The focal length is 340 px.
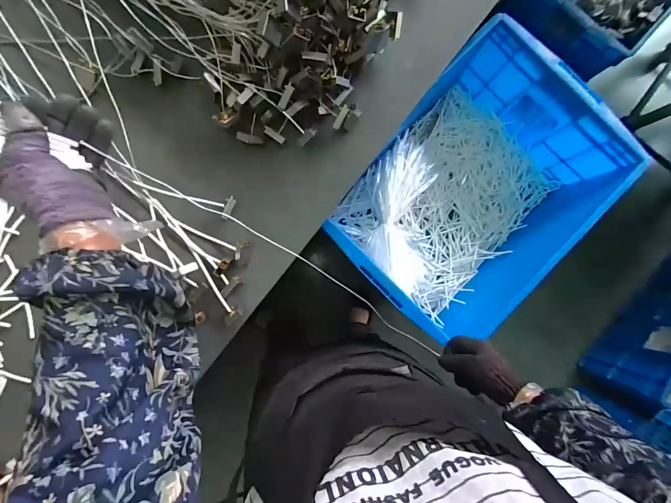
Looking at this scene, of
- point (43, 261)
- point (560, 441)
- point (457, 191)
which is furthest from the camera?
point (457, 191)

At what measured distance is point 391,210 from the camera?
2.442ft

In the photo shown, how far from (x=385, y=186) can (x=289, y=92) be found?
0.344 meters

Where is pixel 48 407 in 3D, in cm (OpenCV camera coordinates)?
(-21.7, 11.8, 25.9)

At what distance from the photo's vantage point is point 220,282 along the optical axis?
1.657 ft

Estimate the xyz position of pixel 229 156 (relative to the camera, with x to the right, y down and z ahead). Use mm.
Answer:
(-167, -151, 540)

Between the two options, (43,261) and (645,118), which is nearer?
(43,261)

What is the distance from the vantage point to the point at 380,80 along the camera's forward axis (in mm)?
547

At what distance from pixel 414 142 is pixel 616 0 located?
2.701ft

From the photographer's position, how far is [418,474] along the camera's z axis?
0.228 m

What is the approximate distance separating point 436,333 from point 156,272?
1.562ft

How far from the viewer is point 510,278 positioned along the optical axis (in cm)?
68.0

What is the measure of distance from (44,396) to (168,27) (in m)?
0.477

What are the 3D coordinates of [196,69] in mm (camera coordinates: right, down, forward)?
(-207, -271, 509)

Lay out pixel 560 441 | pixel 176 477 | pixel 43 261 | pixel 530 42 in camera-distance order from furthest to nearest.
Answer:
pixel 530 42
pixel 560 441
pixel 43 261
pixel 176 477

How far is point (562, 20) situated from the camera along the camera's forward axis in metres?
0.983

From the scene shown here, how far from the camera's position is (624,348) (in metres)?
1.013

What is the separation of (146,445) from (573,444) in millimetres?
447

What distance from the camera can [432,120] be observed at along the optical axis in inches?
31.71

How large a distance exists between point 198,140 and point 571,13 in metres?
1.093

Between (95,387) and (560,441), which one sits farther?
(560,441)

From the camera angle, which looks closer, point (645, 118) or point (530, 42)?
point (530, 42)

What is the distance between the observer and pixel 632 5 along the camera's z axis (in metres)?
1.006
